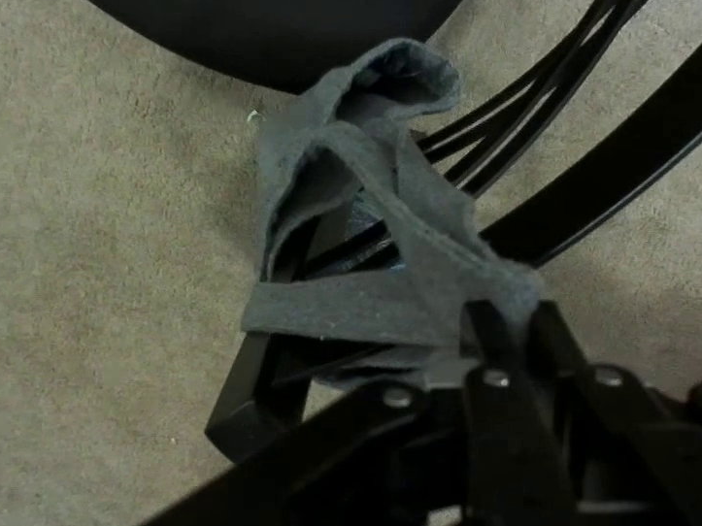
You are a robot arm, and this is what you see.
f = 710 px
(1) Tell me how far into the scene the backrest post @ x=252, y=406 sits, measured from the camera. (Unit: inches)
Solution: 9.7 in
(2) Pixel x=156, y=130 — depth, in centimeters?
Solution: 118.0 cm
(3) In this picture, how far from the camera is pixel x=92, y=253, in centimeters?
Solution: 125.8 cm
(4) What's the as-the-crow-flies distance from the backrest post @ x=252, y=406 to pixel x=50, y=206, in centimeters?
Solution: 112.3 cm
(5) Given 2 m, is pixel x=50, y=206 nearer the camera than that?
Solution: yes
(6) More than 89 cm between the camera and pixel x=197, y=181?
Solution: yes
